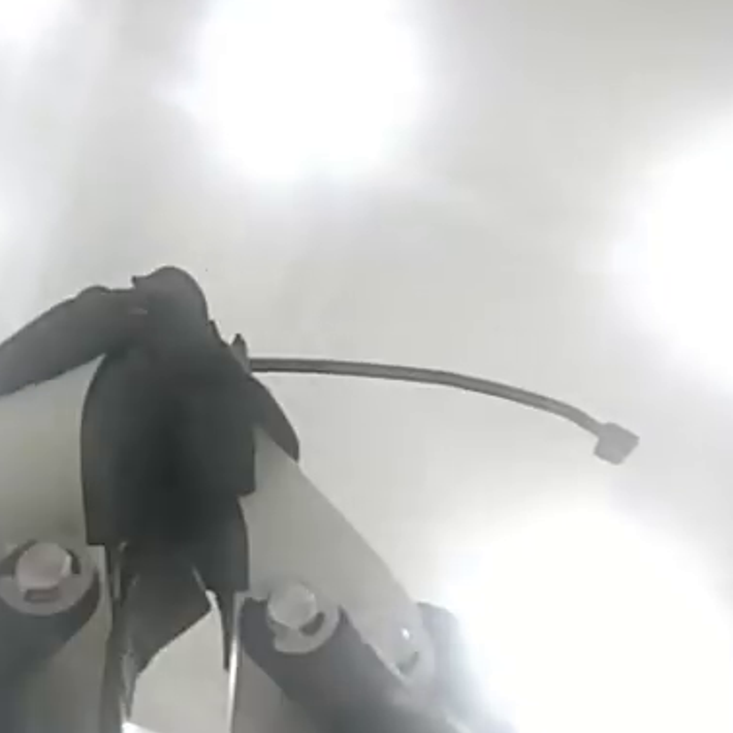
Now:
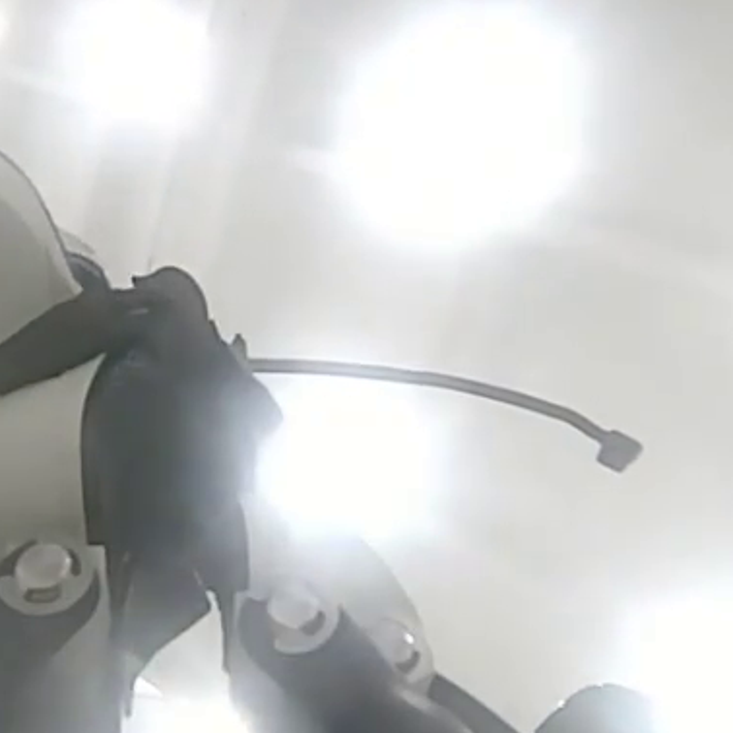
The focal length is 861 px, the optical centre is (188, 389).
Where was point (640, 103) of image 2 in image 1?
[480, 60]
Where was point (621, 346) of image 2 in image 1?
[451, 292]
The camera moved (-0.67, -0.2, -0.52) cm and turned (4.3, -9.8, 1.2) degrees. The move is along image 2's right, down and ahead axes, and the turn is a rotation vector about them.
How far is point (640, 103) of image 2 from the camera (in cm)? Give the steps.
In image 1: (480, 60)
Lens distortion: small
Without the rotation = (480, 60) rotated by (-4.3, 9.8, -1.2) degrees = (639, 103)
Parallax in x = 639 − 640 = -1 px, too small to triangulate
Estimated depth ≈ 447.0 cm
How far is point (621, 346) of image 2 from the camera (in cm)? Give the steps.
In image 1: (451, 292)
Lens distortion: small
Without the rotation = (451, 292) rotated by (-4.3, 9.8, -1.2) degrees = (619, 345)
Parallax in x = 619 − 621 = -2 px, too small to triangulate
Estimated depth ≈ 462.9 cm
